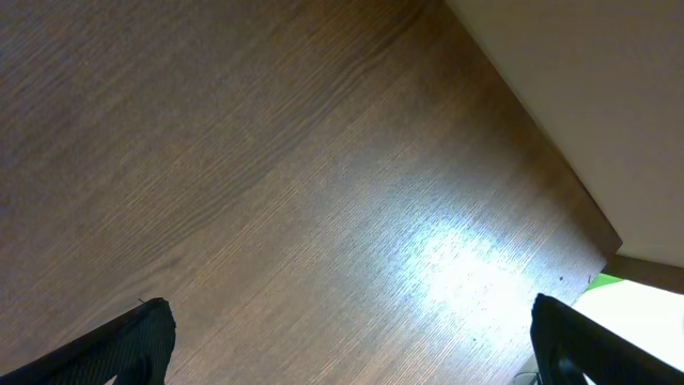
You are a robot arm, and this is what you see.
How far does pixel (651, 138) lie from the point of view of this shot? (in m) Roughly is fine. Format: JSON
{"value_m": 0.31}
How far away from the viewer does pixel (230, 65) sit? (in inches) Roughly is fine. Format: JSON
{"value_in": 13}
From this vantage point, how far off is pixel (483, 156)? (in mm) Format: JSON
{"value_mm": 393}
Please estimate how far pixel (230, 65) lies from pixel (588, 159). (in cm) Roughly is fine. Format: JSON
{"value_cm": 40}
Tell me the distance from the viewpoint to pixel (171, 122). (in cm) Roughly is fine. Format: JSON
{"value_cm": 31}
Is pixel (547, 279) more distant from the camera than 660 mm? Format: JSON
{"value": false}
